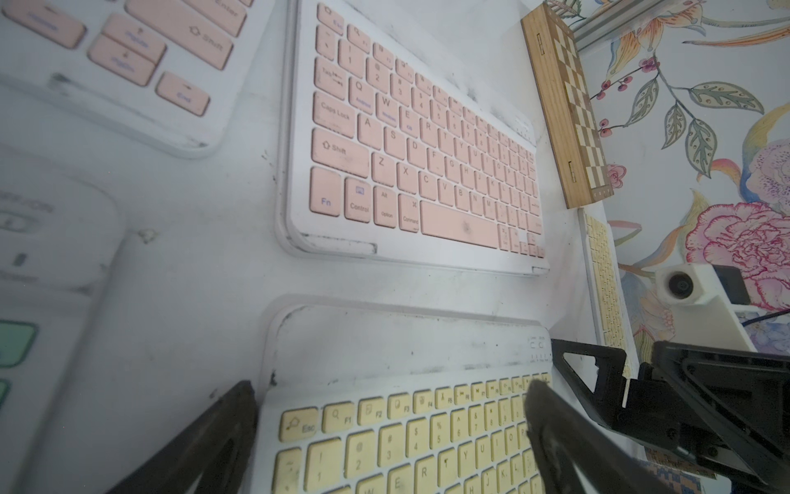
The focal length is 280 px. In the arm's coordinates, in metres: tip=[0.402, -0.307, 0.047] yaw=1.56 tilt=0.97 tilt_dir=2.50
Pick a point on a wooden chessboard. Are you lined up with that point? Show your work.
Wooden chessboard: at (572, 124)
Spot straight below the gripper: (353, 385)
Offset right in the image ≈ 0.289 m
Offset up in the image ≈ 0.239 m
Image right, in the arm's axes = (cos(yaw), sin(yaw)) = (cos(1.56), sin(1.56)) = (0.011, 1.000)
Image up, in the arm's axes = (-sin(yaw), cos(yaw)) = (-1.000, 0.011)
Move = offset right · image right + offset up · image up = 0.289 · (0.011, 1.000) + 0.239 · (-1.000, 0.011) = (-0.236, 0.292) m
Goal = tip + move = (0.402, -0.307) + (-0.236, 0.292) = (0.166, -0.015) m
Length of the move = √((-0.236)² + 0.292²) = 0.375 m
Lined up (within 0.02 m)? 0.375 ≥ 0.02, so no
